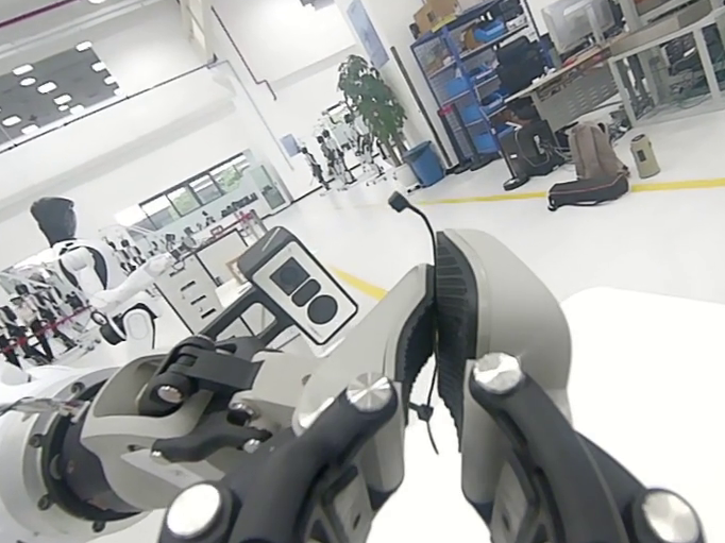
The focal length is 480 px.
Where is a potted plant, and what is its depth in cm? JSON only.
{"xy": [365, 91], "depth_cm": 559.0}
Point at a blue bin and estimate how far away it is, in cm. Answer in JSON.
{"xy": [421, 157], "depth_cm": 559.6}
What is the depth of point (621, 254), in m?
2.34
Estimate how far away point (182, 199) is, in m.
6.63
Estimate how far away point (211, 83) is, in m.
7.12
